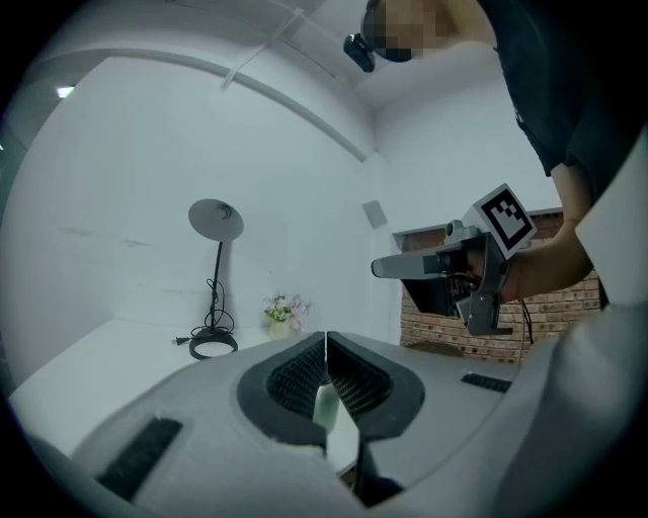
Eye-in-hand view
Where along the depth axis is the surface at (x=452, y=208), counting from the camera in inches? No need to be exact. Number only.
Answer: 32
How far is the surface at (x=199, y=316) from me, looking through this camera in inches? No need to be exact. Number only.
Answer: 18
Which of the two, the surface at (x=258, y=295) or the surface at (x=297, y=282), is further from the camera?
Answer: surface at (x=297, y=282)
depth of the surface at (x=442, y=241)
Give it in inches. No need to be exact. Number only.
Answer: 38
closest to cam between the surface at (x=403, y=233) and the surface at (x=190, y=254)?
Answer: surface at (x=190, y=254)
what is distance between the surface at (x=297, y=282) and the surface at (x=452, y=208)
Give it in inches. No need to be exact. Number only.
Answer: 42
